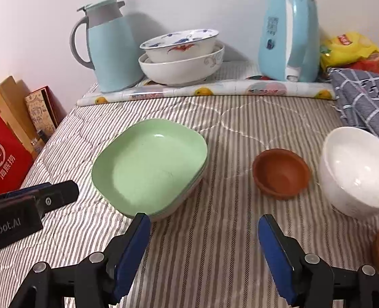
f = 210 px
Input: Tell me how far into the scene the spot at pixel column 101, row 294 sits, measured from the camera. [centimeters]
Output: Approx. 5.7 centimeters
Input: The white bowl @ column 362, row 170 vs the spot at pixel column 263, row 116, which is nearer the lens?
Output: The white bowl @ column 362, row 170
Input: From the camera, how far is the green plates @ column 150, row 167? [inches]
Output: Approx. 11.2 inches
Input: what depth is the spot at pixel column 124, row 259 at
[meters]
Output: Approx. 0.078 meters
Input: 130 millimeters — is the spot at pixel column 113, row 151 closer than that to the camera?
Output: No
